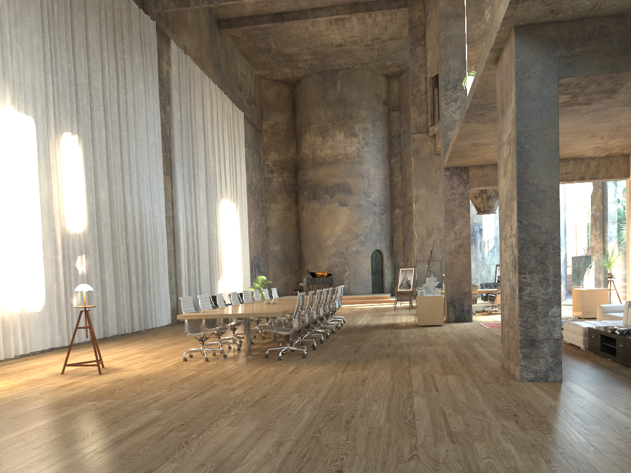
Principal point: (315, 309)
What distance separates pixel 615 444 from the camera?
3.76 m

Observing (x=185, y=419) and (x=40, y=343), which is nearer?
(x=185, y=419)

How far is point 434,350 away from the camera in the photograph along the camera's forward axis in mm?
8722

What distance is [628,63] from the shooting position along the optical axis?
5649 mm

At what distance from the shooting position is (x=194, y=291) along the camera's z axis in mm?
17755

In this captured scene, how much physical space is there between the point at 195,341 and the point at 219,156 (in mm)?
11192

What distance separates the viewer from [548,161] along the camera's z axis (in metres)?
5.83

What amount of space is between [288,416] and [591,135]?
9.30 meters

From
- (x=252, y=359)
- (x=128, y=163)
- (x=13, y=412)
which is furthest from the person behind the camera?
(x=128, y=163)

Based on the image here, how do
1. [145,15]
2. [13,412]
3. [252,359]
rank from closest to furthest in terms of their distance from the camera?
[13,412]
[252,359]
[145,15]

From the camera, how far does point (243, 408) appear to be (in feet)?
17.3

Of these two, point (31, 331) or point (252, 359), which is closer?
point (252, 359)

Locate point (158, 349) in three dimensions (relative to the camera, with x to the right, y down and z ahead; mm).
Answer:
(-3007, 761, 10342)

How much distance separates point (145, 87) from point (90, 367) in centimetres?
939

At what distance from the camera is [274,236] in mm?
28305

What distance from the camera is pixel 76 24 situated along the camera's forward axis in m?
11.6

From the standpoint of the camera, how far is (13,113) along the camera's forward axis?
954cm

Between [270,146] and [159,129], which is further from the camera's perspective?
[270,146]

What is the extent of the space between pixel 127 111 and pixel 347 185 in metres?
15.0

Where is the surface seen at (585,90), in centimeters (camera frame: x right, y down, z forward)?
(308, -251, 618)

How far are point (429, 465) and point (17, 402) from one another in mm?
4708

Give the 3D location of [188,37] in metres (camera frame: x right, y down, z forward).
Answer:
(-4.28, -9.20, 18.32)

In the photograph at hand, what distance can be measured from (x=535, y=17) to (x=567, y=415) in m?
4.07
